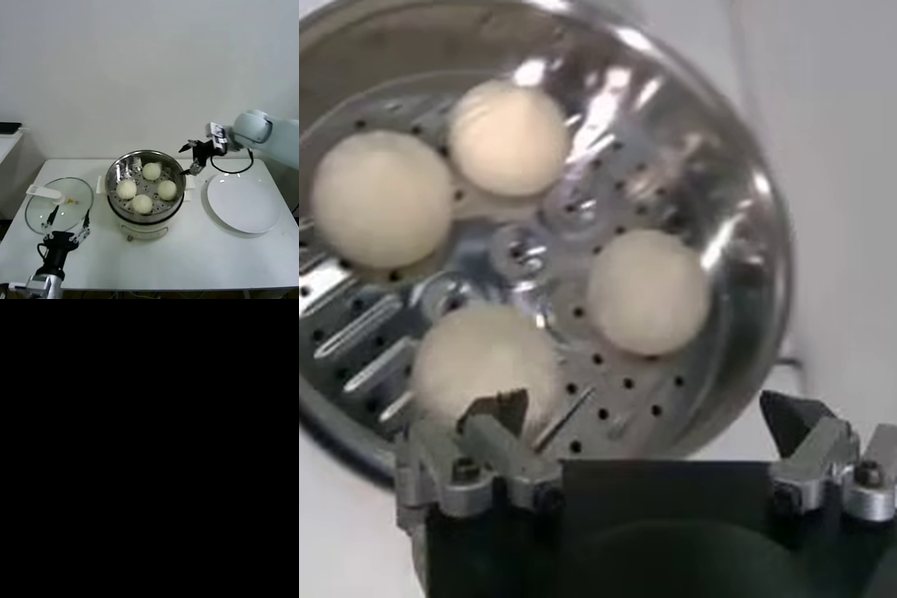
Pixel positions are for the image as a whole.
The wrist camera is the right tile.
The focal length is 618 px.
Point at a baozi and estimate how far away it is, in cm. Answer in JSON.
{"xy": [648, 292], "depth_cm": 35.3}
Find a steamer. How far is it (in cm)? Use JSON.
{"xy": [745, 214], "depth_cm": 37.8}
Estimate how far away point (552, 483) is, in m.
0.147
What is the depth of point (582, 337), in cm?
36.5
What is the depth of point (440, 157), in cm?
39.1
